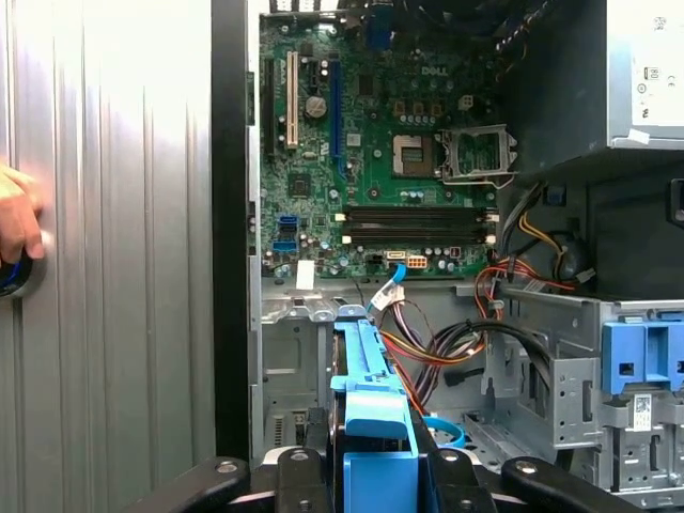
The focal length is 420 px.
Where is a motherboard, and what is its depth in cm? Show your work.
Pixel: (386, 143)
Edge pixels: (385, 273), (388, 48)
Apparent span = √((388 − 385)² + (273 − 48)²) = 225 px
True span ≈ 21.8 cm
Depth = focal length × true span ÷ apparent span = 420 × 21.8 ÷ 225 = 40.7 cm
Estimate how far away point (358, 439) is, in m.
0.12
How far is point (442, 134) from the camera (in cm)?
40.9
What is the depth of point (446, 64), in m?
0.41
